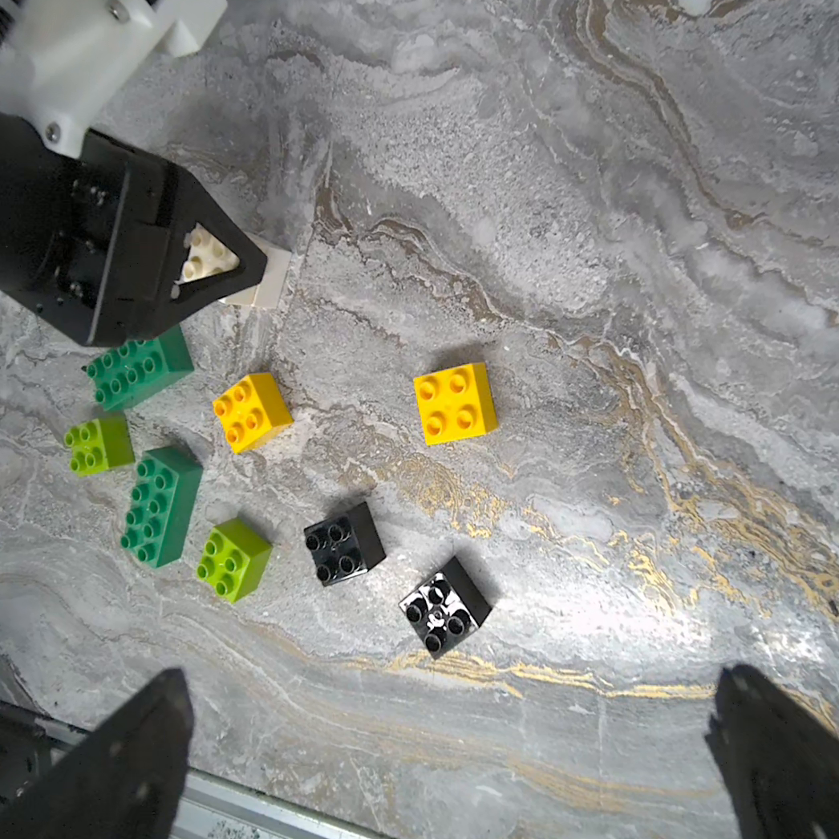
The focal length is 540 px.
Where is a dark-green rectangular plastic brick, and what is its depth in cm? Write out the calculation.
Location: (135, 368)
Edge pixels: (95, 389), (186, 347)
Size in the image = √((186 − 95)² + (389 − 347)²) = 100 px
Physical size ≈ 6.6 cm
Distance from the camera = focal length × physical size / size in the image = 540 × 6.6 / 100 = 35.6 cm
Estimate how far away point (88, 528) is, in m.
0.384
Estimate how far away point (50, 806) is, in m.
0.066
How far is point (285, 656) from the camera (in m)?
0.327
